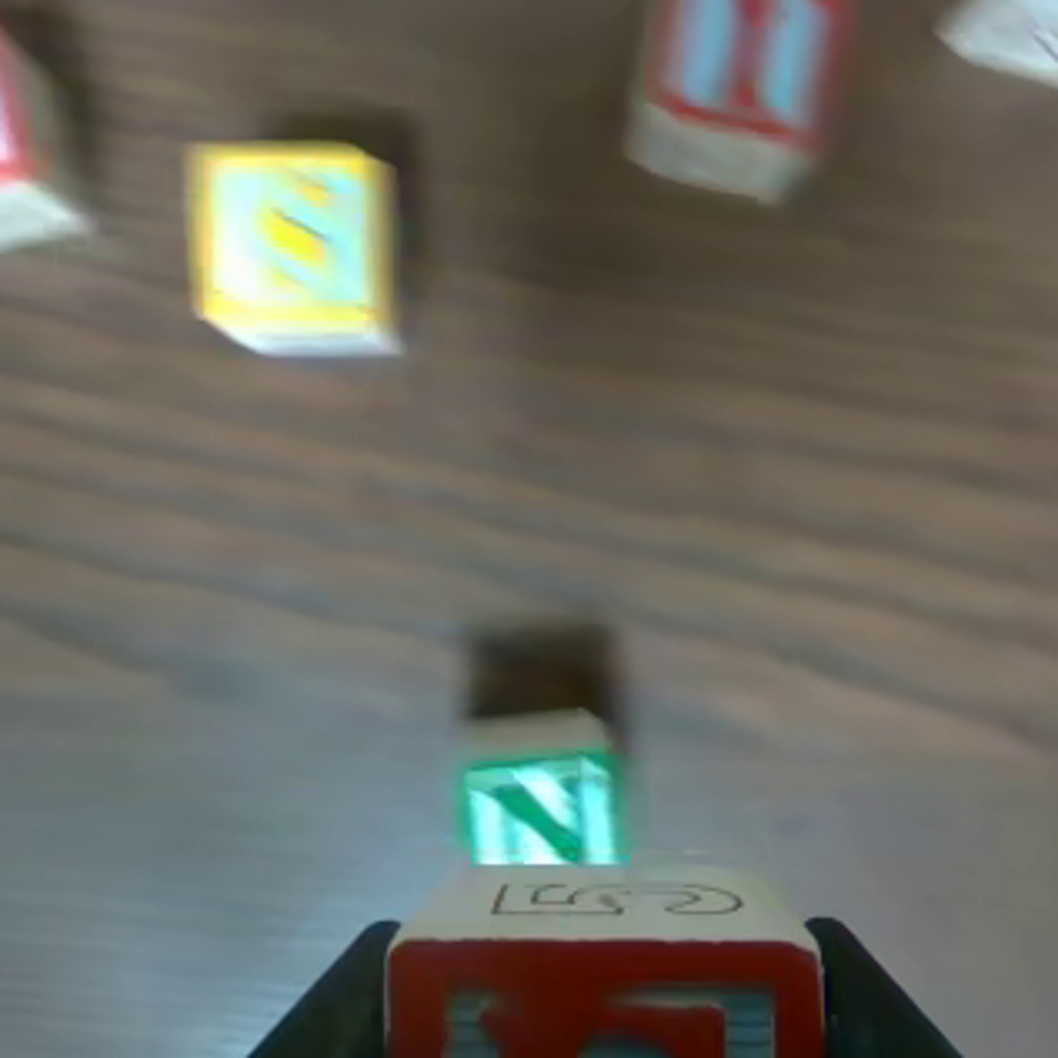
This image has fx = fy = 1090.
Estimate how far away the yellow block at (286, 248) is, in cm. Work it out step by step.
Actual span ≈ 3.3 cm
Edges: (195, 248), (392, 248)
Span in pixels = 392 − 195 = 197 px
Distance = focal length × actual span ÷ span in pixels = 1090 × 3.3 ÷ 197 = 18.3 cm
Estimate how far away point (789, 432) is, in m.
0.225
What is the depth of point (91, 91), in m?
0.209
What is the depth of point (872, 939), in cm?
23.5
